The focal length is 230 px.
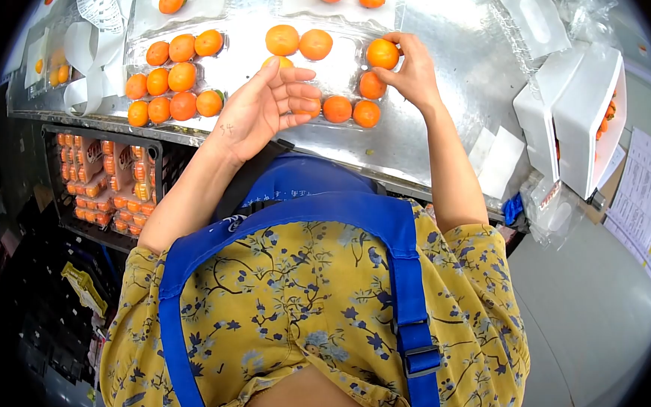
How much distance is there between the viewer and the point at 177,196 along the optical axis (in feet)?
0.742

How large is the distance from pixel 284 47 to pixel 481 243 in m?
0.384

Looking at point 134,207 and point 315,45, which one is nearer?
point 315,45

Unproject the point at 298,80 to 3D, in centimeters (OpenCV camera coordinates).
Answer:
(-3.2, -14.1, 23.7)

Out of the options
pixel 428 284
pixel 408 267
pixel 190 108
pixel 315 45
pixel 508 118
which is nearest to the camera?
pixel 408 267

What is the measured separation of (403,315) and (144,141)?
484 mm

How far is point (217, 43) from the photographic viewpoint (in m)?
0.271

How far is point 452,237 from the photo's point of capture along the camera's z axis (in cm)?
27.7

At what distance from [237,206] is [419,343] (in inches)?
9.22

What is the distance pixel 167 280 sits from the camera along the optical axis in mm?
135

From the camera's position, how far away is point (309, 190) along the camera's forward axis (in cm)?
27.6

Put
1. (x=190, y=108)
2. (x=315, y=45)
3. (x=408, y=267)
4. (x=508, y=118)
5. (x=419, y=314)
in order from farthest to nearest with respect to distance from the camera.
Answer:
(x=508, y=118) > (x=190, y=108) > (x=315, y=45) > (x=408, y=267) > (x=419, y=314)

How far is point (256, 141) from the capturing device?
0.248 m

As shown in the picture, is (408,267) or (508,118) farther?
(508,118)

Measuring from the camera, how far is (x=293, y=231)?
19.9cm

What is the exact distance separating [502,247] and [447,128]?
0.179 m

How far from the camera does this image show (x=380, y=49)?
0.287 m

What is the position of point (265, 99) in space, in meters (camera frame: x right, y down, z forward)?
(-0.071, -0.121, 0.243)

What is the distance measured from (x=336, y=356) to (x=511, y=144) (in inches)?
26.17

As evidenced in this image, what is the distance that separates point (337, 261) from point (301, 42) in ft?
1.030

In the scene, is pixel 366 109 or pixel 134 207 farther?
pixel 134 207

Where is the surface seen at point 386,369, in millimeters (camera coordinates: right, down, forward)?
(40, 113, 124)

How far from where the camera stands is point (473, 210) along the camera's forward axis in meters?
0.280
